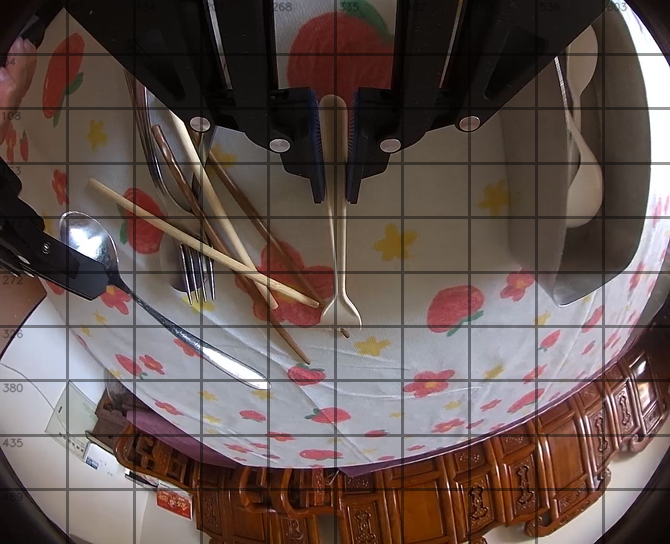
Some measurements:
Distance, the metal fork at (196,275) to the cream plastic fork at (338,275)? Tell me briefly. Somewhere around 89 mm.
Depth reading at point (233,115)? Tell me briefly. Looks like 70 mm.
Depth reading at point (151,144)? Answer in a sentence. I'd say 113 mm.
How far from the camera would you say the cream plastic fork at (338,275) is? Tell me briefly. Estimated at 153 mm.
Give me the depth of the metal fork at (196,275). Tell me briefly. 144 mm from the camera.
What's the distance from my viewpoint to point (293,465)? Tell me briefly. Around 424 mm.
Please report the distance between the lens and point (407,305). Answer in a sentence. It's about 177 mm away.
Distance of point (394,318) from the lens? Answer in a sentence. Its depth is about 183 mm.
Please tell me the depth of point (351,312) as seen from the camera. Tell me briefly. Depth: 165 mm.
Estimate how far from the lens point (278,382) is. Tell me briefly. Approximately 228 mm.
